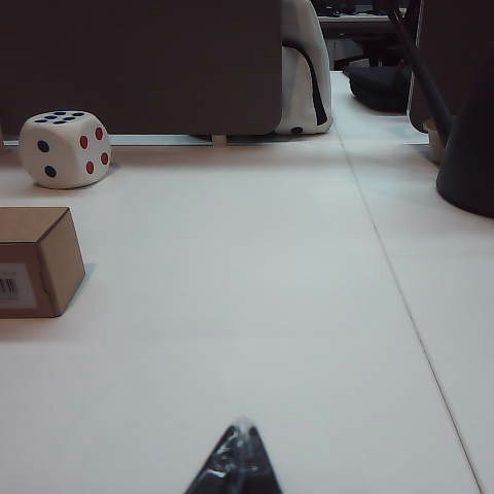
Query: The box at (18, 265) — how far ahead of the fingertips along the approach axis (millimetres)?
Result: About 222 mm.
Query: How far should you strafe to line up with the box at (18, 265) (millimetres)?
Result: 193 mm left.
